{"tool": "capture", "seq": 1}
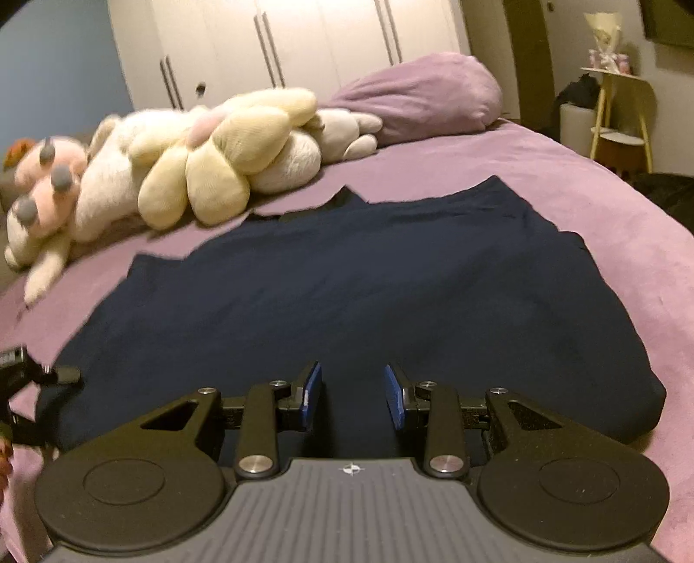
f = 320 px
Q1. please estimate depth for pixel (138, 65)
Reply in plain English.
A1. I'd say 1600 millimeters.

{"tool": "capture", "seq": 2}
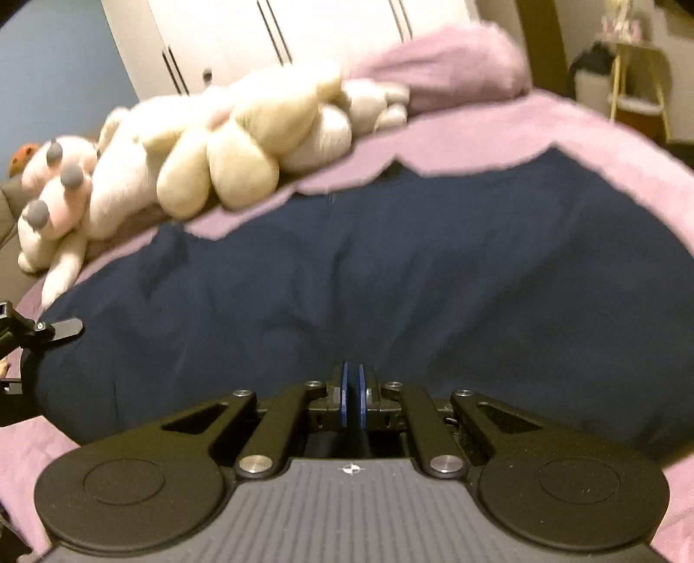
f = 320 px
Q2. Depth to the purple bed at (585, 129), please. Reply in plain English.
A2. I'd estimate 420 millimeters.

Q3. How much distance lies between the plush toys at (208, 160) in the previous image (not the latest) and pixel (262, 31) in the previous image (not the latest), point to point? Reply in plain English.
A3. I'd say 1762 millimeters.

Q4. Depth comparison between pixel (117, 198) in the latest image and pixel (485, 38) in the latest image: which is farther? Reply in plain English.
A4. Pixel (117, 198) in the latest image is further.

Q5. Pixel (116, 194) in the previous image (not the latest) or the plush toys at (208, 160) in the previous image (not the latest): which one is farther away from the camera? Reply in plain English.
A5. It would be pixel (116, 194) in the previous image (not the latest).

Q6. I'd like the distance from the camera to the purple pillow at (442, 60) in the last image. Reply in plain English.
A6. 636 millimeters.

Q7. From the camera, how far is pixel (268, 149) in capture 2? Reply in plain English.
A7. The camera is 568 millimeters from pixel (268, 149) in capture 2.

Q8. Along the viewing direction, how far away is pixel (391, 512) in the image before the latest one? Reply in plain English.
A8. Roughly 45 millimeters from the viewpoint.

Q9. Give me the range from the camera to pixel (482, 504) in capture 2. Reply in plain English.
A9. Maybe 44 millimeters.

